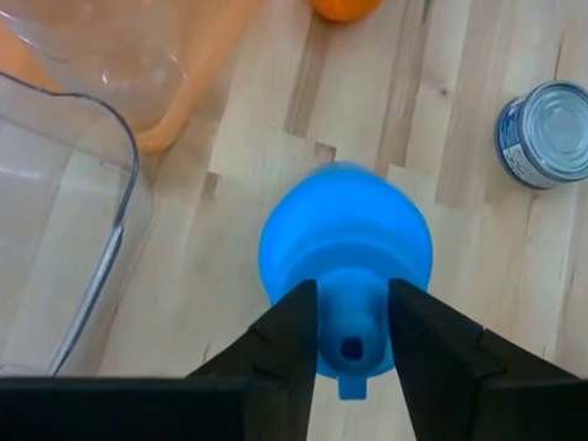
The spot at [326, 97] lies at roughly 31 cm from the camera.
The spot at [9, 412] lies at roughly 4 cm from the camera.
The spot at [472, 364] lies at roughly 6 cm from the camera.
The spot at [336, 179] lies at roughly 15 cm from the camera.
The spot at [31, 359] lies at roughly 26 cm from the camera.
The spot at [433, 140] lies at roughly 32 cm from the camera.
